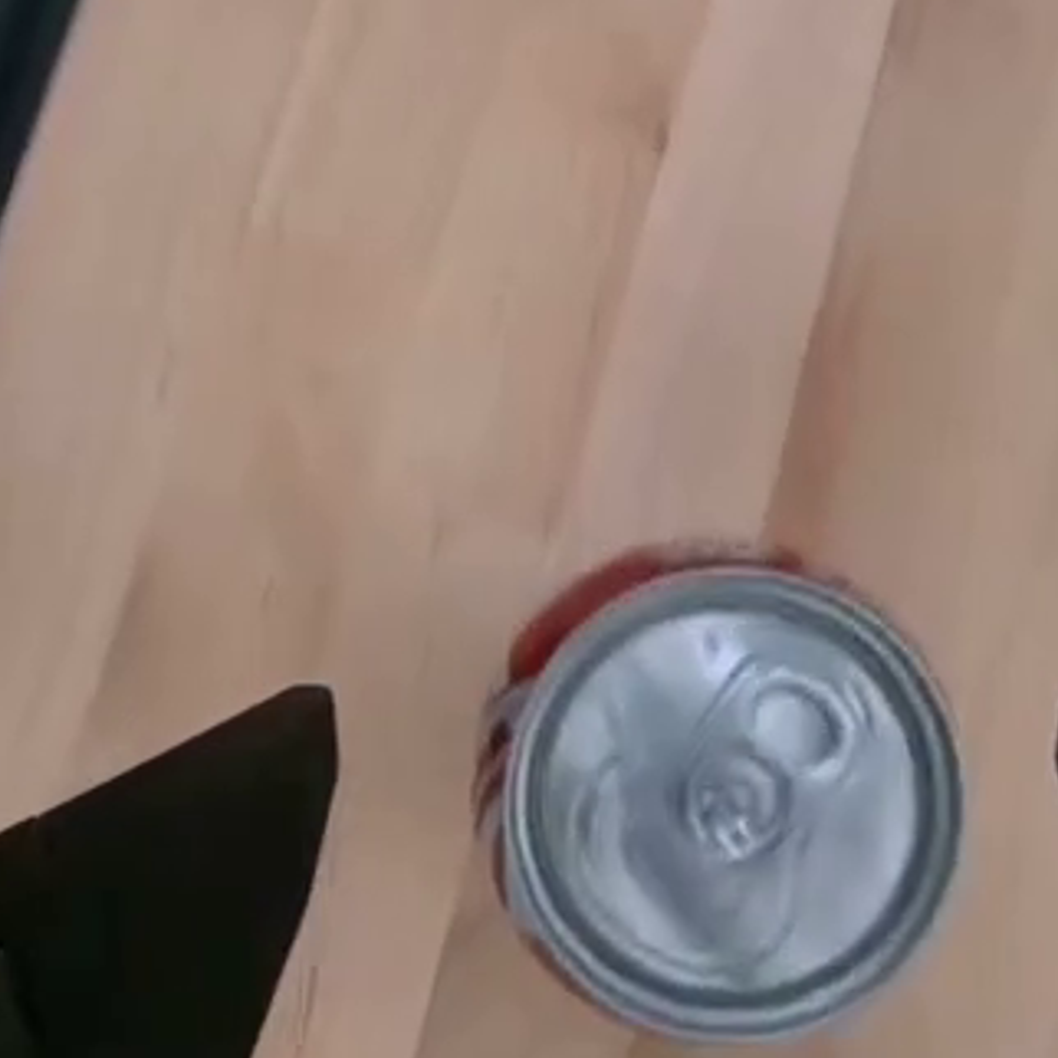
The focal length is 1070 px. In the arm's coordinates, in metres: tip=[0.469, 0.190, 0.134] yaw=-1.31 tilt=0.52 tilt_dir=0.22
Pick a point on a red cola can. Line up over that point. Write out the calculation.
Red cola can: pixel (724, 803)
Where the gripper would land: (696, 719)
Gap right in the picture ≈ 0.003 m
Gap up in the picture ≈ -0.009 m
Picture right, in the arm's axes = (cos(yaw), sin(yaw)) = (cos(-1.31), sin(-1.31)) = (0.258, -0.966)
Picture up, in the arm's axes = (-sin(yaw), cos(yaw)) = (0.966, 0.258)
Move = gap right × picture right + gap up × picture up = 0.003 × (0.258, -0.966) + (-0.009) × (0.966, 0.258) = (-0.008, -0.005) m
New position = tip + move = (0.469, 0.190) + (-0.008, -0.005) = (0.461, 0.185) m
Length of the move = √((-0.008)² + (-0.005)²) = 0.009 m
Lined up before moving (within 0.02 m)? 0.009 < 0.02, so yes
